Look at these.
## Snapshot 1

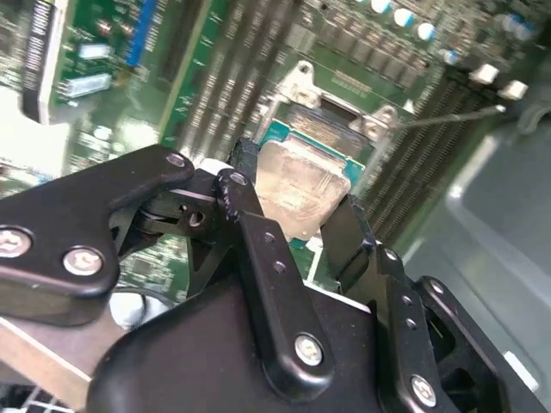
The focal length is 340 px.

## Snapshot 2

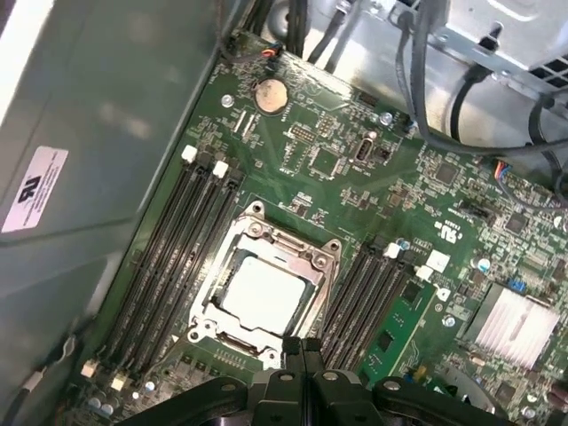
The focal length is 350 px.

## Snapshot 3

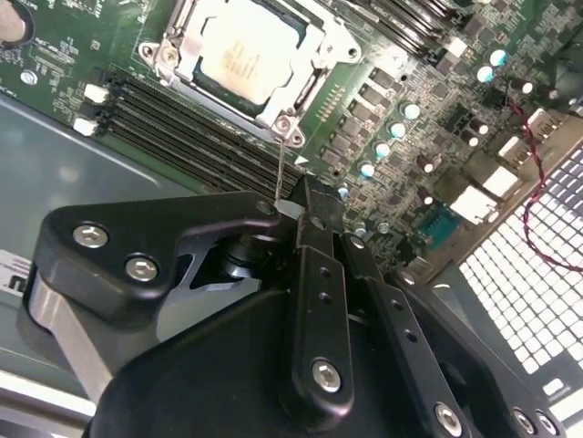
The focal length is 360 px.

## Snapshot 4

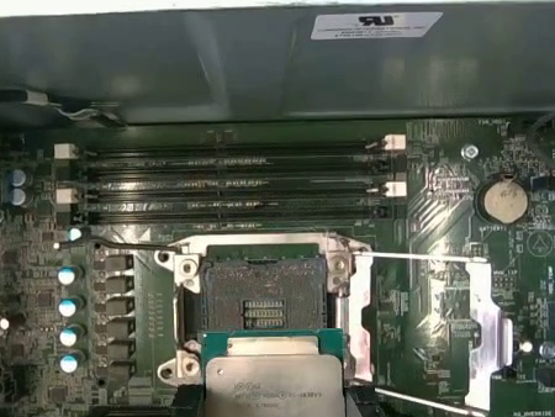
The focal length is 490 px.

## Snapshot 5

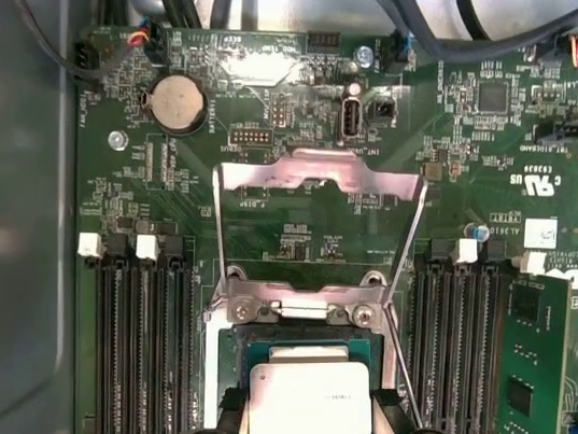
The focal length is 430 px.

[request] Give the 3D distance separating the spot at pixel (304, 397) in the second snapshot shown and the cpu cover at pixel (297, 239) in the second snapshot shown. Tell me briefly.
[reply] Roughly 0.12 metres.
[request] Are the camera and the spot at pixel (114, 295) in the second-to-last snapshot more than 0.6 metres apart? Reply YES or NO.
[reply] NO
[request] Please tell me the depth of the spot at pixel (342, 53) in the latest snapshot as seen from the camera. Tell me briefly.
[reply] Depth: 0.17 metres.
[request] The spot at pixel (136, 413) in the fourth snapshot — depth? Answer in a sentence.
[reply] It's about 0.23 metres away.
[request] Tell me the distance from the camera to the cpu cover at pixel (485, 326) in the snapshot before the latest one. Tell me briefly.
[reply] Close to 0.19 metres.
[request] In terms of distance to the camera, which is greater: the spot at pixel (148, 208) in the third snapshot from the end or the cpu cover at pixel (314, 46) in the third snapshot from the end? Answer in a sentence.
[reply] It's the cpu cover at pixel (314, 46) in the third snapshot from the end.
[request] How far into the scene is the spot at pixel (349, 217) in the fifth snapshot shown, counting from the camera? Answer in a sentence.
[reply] The spot at pixel (349, 217) in the fifth snapshot shown sits about 0.17 metres away.
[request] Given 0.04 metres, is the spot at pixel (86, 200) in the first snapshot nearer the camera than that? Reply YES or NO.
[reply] NO
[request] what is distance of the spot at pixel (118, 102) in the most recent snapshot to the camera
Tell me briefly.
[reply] Close to 0.17 metres.
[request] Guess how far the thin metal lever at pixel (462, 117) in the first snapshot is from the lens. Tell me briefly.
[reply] Close to 0.20 metres.
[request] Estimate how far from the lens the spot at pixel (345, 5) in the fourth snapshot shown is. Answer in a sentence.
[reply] Its depth is about 0.09 metres.
